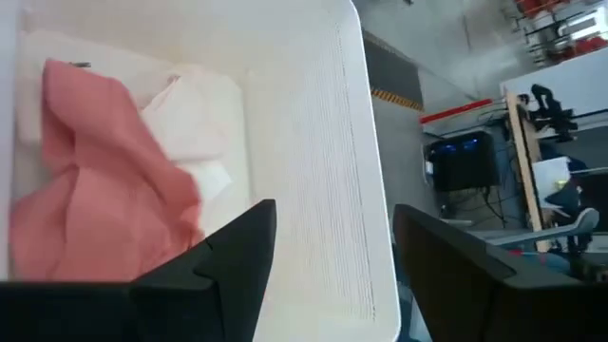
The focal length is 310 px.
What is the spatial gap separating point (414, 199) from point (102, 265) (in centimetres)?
226.2

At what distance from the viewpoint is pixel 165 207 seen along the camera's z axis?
0.338 metres

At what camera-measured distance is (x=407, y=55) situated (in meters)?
2.708

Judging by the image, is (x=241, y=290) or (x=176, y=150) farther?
(x=176, y=150)

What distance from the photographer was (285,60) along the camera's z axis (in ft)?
1.374

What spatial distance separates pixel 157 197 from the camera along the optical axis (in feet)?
1.100

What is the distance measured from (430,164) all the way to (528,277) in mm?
2751

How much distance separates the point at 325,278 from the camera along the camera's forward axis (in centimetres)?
37.1

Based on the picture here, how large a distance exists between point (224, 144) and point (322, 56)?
0.601 ft

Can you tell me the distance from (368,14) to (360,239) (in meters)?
2.440

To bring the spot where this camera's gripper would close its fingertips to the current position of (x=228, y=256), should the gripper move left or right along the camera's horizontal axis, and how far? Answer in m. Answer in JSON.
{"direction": "left", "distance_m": 0.027}

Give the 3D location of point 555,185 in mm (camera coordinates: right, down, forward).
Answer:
(1764, 93, 2131)

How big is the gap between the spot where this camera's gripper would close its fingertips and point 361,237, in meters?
0.245

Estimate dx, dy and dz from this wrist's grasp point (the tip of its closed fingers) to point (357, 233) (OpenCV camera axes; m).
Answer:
(0.051, 0.050, 0.237)

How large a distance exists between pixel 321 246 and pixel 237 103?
0.822ft

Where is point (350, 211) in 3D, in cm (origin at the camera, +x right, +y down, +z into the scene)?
(5.4, 4.5, 35.3)

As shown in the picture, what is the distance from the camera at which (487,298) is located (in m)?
0.061

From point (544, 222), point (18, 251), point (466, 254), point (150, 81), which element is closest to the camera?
point (466, 254)

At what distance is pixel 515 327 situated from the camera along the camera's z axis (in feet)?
0.177

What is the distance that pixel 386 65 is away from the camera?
2428 millimetres

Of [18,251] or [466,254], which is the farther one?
[18,251]

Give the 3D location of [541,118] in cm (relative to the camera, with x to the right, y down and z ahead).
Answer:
(203.0, -46.2, 260.0)

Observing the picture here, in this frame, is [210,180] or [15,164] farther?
[210,180]

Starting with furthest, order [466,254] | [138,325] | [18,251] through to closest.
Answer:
[18,251]
[466,254]
[138,325]

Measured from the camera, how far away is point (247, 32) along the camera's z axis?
384 millimetres

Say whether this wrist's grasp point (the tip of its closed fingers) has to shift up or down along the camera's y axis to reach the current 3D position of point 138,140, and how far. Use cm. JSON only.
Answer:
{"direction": "up", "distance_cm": 5.2}

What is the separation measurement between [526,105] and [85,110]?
10.661ft
